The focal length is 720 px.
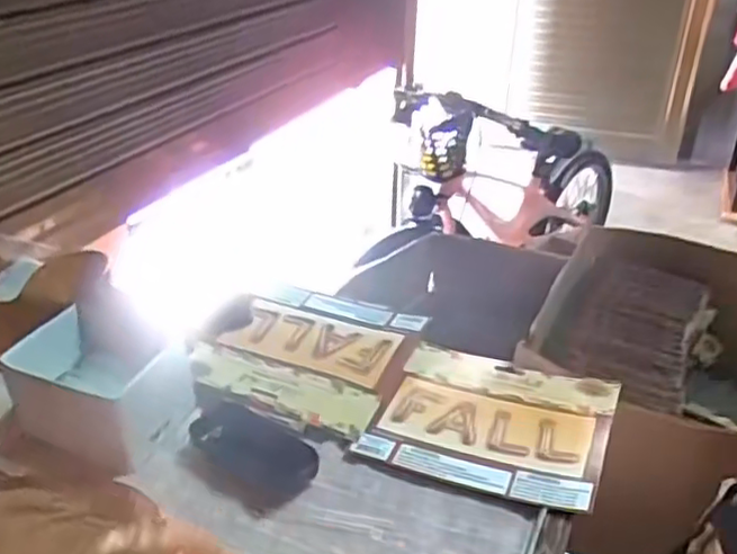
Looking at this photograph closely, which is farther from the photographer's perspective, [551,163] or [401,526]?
[551,163]

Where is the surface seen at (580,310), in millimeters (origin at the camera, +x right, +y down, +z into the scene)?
(341, 54, 1165)

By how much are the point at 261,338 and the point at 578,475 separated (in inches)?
12.15

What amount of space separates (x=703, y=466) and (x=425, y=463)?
1.737 ft

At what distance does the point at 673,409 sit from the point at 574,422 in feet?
1.637

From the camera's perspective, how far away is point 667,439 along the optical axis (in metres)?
0.908

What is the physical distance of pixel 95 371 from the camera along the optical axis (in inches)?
24.87

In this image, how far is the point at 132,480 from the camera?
0.560 meters

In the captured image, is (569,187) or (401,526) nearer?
(401,526)

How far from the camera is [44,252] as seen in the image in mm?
850

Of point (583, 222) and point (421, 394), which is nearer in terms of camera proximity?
point (421, 394)

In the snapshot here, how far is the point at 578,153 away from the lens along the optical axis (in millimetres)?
2116

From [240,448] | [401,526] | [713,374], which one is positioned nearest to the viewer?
[401,526]

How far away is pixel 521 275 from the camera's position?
1551mm

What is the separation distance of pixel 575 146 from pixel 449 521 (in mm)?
1733

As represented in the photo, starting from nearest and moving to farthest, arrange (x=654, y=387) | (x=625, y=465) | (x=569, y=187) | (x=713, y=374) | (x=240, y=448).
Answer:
(x=240, y=448)
(x=625, y=465)
(x=654, y=387)
(x=713, y=374)
(x=569, y=187)

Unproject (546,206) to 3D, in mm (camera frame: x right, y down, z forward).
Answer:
(514, -202, 2102)

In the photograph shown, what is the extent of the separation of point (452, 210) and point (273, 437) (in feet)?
4.018

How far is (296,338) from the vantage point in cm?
67.8

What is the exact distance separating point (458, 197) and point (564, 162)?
485 mm

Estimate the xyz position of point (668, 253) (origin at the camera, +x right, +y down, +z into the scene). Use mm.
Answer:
(551, -42, 1329)

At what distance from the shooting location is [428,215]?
1.639 m

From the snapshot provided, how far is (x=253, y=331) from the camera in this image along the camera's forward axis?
0.688 m
